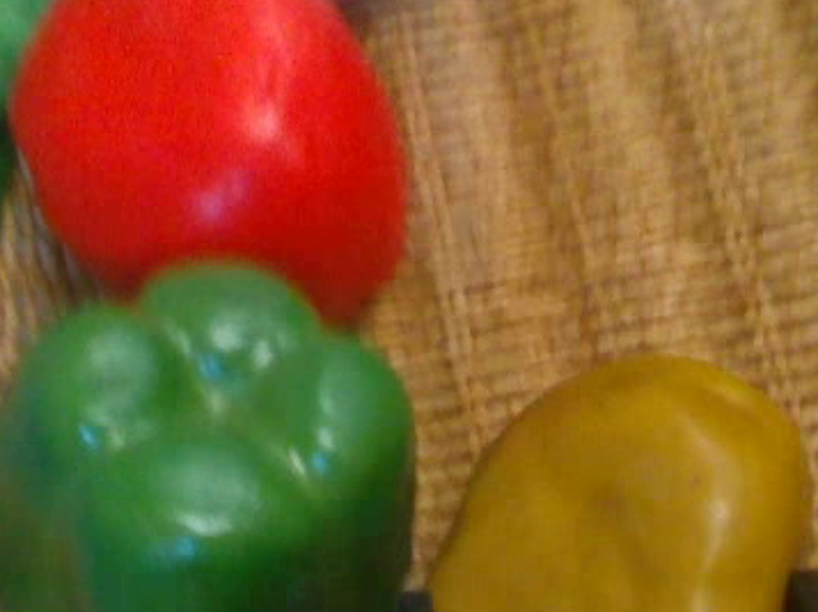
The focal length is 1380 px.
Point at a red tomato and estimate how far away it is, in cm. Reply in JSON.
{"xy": [211, 118], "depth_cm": 24.4}
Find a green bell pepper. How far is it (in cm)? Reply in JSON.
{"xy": [200, 542], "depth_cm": 19.9}
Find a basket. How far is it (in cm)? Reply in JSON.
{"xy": [727, 175], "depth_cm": 27.7}
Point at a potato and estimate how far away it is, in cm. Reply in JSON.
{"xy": [624, 587], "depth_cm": 17.4}
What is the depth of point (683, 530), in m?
0.17
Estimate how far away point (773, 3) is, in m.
0.28
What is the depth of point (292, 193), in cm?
24.8
